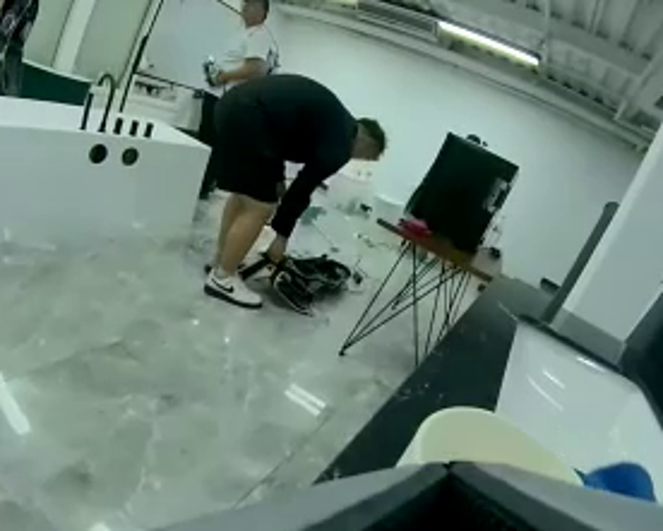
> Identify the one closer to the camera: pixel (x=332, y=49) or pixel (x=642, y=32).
pixel (x=642, y=32)
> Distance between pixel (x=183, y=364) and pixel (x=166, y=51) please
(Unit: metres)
3.01 m
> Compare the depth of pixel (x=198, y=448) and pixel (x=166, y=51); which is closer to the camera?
pixel (x=198, y=448)
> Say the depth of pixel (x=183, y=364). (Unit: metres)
1.49 m
